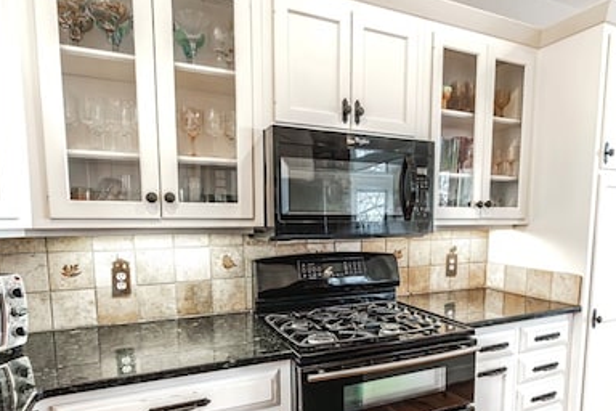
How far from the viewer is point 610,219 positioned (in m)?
2.06

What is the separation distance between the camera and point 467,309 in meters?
2.07

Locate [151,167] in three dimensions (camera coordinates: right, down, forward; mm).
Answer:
(-562, -124, 1665)

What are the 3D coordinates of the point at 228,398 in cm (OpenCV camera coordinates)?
(-26, 64, 139)

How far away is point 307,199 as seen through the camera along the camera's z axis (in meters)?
1.74

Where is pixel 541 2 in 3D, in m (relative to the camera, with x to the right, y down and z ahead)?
(1.49, -1.26, 2.84)

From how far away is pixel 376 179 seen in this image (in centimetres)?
187

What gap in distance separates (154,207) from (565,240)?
6.36 ft

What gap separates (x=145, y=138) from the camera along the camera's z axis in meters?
1.66

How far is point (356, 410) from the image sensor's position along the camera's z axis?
146cm

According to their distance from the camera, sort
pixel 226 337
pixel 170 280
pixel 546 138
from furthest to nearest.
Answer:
1. pixel 546 138
2. pixel 170 280
3. pixel 226 337

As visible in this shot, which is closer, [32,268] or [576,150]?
[32,268]

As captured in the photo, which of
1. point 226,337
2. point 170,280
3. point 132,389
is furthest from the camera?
point 170,280

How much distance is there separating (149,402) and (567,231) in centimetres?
203

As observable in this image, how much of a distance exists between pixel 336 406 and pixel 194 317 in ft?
2.65

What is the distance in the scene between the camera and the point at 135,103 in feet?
5.49

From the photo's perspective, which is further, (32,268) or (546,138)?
(546,138)

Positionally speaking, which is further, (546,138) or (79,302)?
(546,138)

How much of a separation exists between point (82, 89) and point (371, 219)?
45.8 inches

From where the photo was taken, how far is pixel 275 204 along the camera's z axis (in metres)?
1.69

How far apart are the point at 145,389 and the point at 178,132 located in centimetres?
93

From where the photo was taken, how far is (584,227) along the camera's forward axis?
2031 millimetres

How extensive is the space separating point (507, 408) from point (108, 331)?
71.4 inches
